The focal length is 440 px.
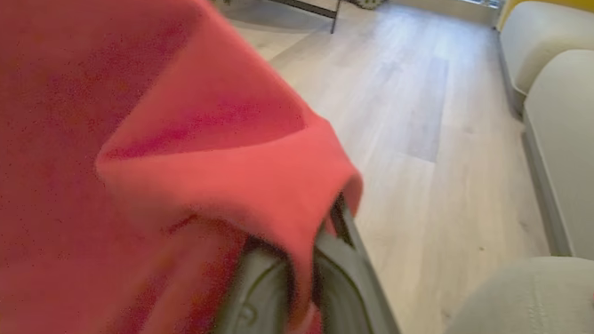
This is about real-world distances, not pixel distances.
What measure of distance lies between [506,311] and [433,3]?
3.371 metres

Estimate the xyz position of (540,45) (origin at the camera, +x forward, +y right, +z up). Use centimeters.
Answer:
(161.0, 91.6, 45.4)

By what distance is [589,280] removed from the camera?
441mm

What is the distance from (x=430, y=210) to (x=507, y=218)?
20.6 cm

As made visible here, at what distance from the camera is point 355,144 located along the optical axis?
132.2 centimetres

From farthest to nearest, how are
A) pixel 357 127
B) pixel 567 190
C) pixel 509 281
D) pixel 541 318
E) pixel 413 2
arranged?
pixel 413 2 > pixel 357 127 > pixel 567 190 > pixel 509 281 > pixel 541 318

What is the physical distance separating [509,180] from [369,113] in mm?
484

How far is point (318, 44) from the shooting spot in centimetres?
209.1

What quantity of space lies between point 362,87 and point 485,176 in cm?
61.6

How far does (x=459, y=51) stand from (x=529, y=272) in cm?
220.3

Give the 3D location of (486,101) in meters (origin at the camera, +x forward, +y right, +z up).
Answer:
(1.834, 0.798, 0.273)

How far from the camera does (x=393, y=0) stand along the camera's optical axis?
3391 millimetres

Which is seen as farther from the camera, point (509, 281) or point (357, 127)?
point (357, 127)

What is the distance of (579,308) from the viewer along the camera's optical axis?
1.334ft

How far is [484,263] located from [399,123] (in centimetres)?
63.4

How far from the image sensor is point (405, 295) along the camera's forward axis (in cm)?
86.6

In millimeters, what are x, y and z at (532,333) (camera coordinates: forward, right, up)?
(396, 202, -142)

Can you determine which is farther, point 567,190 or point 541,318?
point 567,190

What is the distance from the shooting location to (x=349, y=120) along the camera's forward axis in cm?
145.6

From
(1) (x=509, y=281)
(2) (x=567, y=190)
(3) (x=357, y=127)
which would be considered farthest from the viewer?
(3) (x=357, y=127)

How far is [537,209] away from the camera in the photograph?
3.921ft

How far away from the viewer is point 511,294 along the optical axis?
17.87 inches
